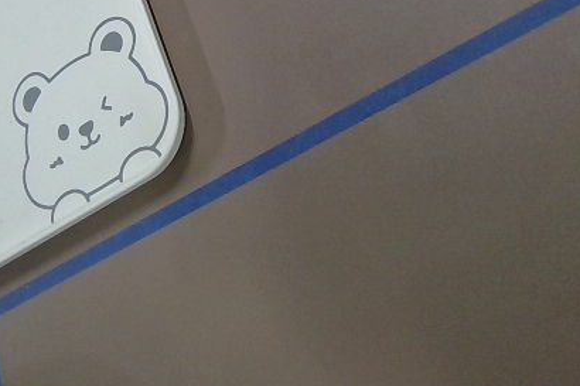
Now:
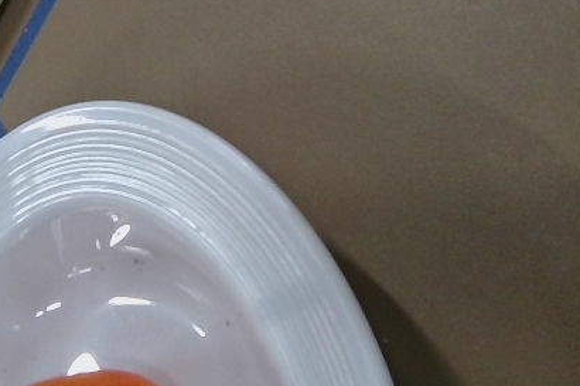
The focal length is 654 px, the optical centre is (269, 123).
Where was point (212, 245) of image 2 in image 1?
out of view
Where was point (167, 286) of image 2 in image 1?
out of view
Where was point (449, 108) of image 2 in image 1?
out of view
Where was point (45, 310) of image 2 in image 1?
out of view
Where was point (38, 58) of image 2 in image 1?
[29, 318]
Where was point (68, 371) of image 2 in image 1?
out of view
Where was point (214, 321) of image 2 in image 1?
out of view
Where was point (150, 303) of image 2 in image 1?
out of view
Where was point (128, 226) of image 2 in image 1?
out of view
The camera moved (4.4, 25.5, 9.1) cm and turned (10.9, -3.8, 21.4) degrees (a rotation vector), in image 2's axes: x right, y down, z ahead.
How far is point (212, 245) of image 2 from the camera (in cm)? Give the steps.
Same point in image 1: out of view, so can't triangulate
Depth by eye: about 16.4 cm
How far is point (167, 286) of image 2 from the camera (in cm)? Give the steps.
Same point in image 1: out of view, so can't triangulate
Depth by eye: about 19.5 cm
